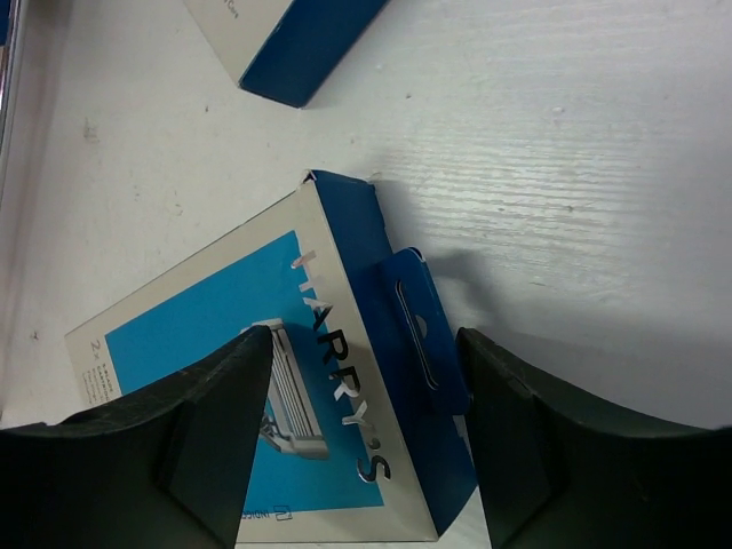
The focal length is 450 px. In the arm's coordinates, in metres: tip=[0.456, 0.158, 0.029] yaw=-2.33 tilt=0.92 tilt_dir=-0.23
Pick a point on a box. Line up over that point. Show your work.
Box: at (361, 460)
Spot straight below the gripper: (354, 329)
Offset right in the image ≈ 0.014 m
Offset up in the image ≈ -0.035 m
Image right, in the arm's axes = (cos(yaw), sin(yaw)) = (cos(-2.33), sin(-2.33)) = (-0.688, -0.725)
Image up, in the arm's axes = (-sin(yaw), cos(yaw)) = (0.725, -0.688)
Move = offset right * image right + offset up * image up = 0.014 * (-0.688, -0.725) + (-0.035) * (0.725, -0.688) = (-0.035, 0.014) m
Target = tip + move = (0.456, 0.158) + (-0.035, 0.014) = (0.421, 0.172) m
Length of the move = sqrt((-0.035)^2 + 0.014^2) = 0.038 m
Lined up to begin with (within 0.02 m)? 0.038 >= 0.02, so no
